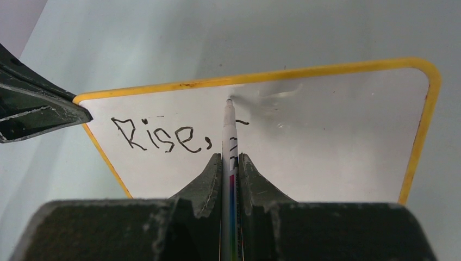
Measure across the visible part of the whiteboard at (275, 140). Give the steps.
Actual span ≈ 29.4 cm
Edges: (101, 154), (426, 129)
Span in the image = √((426 - 101)² + (154 - 129)²) = 326 px
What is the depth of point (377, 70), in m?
0.144
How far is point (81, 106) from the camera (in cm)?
22.2
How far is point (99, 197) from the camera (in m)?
0.393
